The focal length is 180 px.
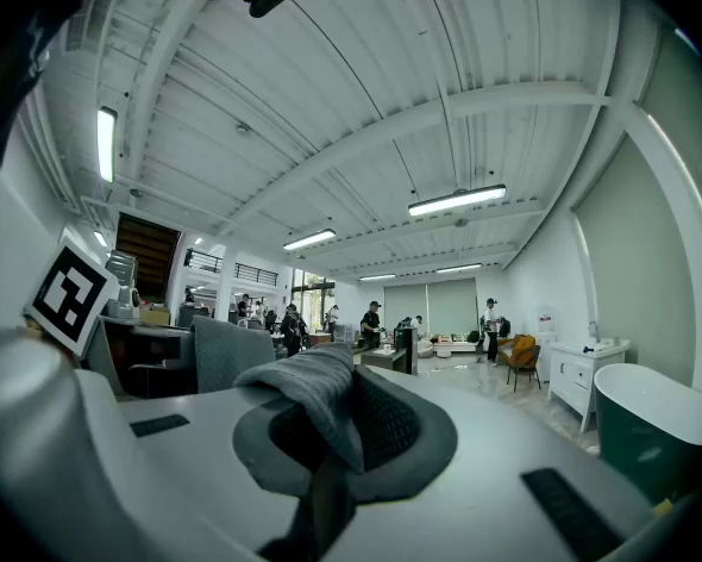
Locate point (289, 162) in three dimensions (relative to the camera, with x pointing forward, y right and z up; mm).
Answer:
(1780, -702, 1356)

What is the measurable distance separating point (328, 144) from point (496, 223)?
3.229 metres

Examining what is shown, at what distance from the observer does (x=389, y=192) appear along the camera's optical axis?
90.66 inches

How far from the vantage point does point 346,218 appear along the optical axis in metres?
3.008

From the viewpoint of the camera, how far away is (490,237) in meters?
3.354

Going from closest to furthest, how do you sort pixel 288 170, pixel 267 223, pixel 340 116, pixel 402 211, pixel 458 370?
pixel 340 116
pixel 288 170
pixel 402 211
pixel 267 223
pixel 458 370

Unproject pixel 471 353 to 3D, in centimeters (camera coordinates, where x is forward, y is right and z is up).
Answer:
(511.7, 399.2, -240.1)

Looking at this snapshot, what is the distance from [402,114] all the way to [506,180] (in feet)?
5.608

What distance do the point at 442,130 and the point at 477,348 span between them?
19.592ft

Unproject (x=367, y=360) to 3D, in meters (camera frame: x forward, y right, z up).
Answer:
(2.406, 0.225, -1.109)

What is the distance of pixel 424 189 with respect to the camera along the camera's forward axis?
219.1 centimetres

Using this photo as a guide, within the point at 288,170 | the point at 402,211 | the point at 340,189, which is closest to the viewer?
the point at 288,170

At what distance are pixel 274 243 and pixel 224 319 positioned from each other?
2.046m

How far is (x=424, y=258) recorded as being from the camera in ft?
15.000

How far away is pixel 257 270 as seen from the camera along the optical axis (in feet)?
16.494

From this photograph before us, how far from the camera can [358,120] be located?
4.271 feet

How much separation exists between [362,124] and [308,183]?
1.063 metres

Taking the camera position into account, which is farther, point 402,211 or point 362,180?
point 402,211

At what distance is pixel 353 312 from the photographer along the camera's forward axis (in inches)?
226.97

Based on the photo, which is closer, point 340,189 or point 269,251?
point 340,189

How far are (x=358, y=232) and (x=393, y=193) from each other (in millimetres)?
1300

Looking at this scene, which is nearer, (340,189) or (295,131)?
(295,131)

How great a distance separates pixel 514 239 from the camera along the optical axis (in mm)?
3287
